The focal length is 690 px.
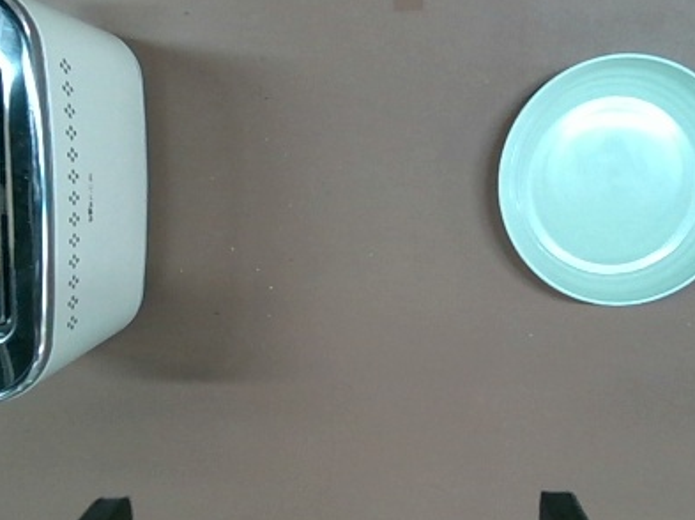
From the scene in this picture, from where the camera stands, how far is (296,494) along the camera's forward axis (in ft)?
1.988

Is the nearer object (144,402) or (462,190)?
(462,190)

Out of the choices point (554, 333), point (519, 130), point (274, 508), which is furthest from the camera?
point (274, 508)

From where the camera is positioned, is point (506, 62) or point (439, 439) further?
point (439, 439)

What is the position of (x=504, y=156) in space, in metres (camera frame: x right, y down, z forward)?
(0.124, -0.082, 0.534)

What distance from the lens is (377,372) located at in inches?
23.06

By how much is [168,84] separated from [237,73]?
0.186 ft

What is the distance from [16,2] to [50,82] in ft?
0.149

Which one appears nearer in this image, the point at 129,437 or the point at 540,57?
the point at 540,57

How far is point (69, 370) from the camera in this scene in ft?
1.966

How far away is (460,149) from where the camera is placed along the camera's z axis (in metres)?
0.555

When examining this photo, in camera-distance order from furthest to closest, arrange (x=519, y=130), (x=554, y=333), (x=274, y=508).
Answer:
(x=274, y=508) > (x=554, y=333) > (x=519, y=130)

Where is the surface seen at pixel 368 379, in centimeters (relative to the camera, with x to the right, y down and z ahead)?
(1.9, 10.2, 58.7)

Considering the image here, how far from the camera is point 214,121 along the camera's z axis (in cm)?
56.2

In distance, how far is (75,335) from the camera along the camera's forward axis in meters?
0.448

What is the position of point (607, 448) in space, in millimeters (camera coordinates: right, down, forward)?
(226, 164, 584)

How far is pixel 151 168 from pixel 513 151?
295 millimetres

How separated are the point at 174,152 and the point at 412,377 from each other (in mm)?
273

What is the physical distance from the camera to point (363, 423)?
1.946 feet

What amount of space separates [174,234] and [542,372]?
0.331 metres

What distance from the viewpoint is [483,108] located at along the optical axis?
54.9cm

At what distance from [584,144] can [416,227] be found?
0.151 meters

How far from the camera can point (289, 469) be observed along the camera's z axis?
603 mm
